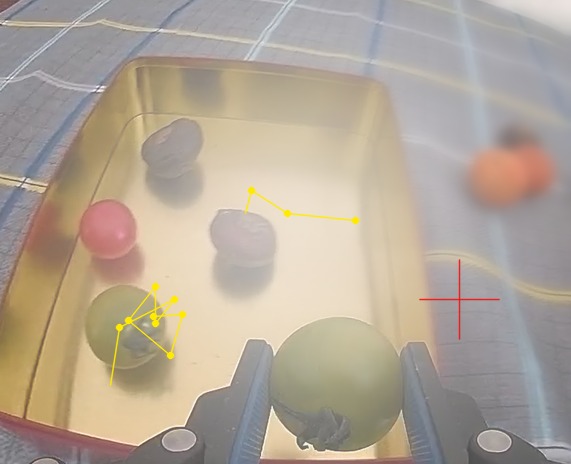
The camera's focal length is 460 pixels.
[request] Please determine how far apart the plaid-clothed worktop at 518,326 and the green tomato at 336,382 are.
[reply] roughly 0.160 metres
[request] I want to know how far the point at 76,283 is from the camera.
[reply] That's 0.223 metres.
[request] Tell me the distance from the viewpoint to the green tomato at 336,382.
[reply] The depth is 0.101 metres.
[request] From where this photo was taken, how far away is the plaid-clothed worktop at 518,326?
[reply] Around 0.215 metres.
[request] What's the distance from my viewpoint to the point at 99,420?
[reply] It's 0.182 metres away.
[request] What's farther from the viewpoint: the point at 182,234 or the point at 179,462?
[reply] That would be the point at 182,234.
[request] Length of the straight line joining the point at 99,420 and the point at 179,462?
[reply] About 0.141 metres.
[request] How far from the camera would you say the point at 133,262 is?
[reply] It's about 0.237 metres away.
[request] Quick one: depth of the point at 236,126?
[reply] 0.312 metres.
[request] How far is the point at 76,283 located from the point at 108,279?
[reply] 0.018 metres or so.
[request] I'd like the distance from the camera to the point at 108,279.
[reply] 0.228 metres from the camera.
